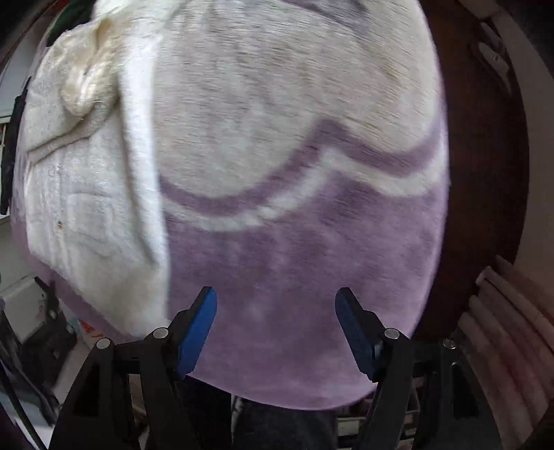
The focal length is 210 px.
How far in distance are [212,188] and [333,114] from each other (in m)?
0.140

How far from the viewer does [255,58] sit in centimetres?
16.4

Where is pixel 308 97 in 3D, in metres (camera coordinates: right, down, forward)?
(0.032, -0.127, 0.169)

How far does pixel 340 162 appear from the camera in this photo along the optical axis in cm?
18.0

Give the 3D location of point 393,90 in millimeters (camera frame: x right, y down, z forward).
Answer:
(114, -138, 148)

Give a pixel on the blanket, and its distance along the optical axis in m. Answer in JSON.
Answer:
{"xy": [294, 263], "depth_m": 0.215}

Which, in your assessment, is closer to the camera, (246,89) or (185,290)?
(246,89)

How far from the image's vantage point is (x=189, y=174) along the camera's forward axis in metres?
0.209

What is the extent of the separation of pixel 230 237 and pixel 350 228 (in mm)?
121

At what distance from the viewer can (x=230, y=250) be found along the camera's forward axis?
0.225 m

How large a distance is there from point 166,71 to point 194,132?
104mm

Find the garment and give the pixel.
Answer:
(87,194)

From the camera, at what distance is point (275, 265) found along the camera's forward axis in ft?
0.721

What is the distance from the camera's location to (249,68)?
0.169m

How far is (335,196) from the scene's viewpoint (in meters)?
0.189

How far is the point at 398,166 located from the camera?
16.9cm

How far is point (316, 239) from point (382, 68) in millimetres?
191
